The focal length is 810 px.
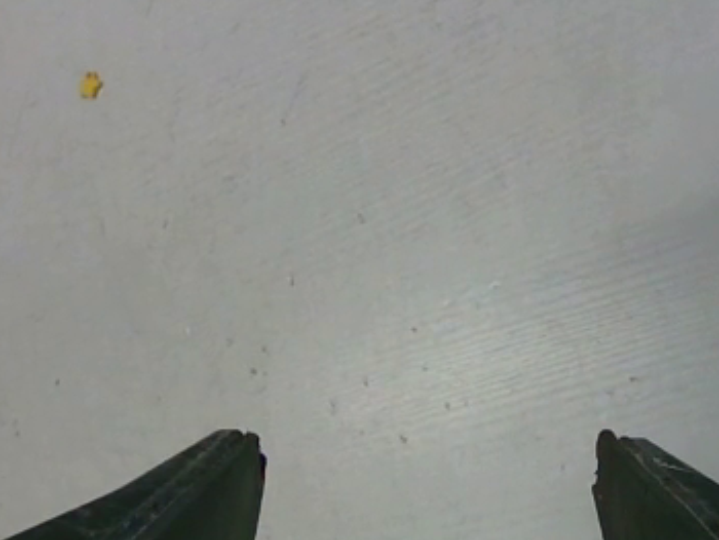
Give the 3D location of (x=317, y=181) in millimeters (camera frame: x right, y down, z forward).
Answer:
(-17, -36, 335)

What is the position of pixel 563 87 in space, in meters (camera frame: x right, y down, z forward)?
(0.075, -0.067, 0.294)

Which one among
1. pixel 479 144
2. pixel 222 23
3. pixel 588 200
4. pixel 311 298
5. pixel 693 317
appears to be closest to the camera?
pixel 693 317

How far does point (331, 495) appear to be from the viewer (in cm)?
31.0

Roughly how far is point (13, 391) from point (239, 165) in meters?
0.156

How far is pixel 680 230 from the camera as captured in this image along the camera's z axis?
0.877 feet

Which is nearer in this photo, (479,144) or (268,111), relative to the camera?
(479,144)

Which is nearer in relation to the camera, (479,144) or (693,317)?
(693,317)

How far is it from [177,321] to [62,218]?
0.087 meters

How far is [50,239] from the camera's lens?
0.397 metres

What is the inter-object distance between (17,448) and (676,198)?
1.021 feet

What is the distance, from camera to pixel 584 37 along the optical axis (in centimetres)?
29.4

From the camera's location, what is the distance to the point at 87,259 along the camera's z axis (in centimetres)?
38.5

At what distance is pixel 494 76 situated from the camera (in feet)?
1.009

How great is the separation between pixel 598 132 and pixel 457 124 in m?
0.055

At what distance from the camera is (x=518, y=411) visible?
0.283m

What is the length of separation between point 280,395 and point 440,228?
3.67 inches

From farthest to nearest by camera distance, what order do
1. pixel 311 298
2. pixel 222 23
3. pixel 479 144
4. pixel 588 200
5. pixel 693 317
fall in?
pixel 222 23 > pixel 311 298 > pixel 479 144 > pixel 588 200 > pixel 693 317

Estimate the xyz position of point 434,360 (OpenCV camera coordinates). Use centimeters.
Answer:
(2.8, 3.4, 30.0)

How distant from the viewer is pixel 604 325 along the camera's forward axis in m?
0.274

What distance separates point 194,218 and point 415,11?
129 mm

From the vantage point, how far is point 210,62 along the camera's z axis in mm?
370

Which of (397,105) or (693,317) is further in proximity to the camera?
(397,105)
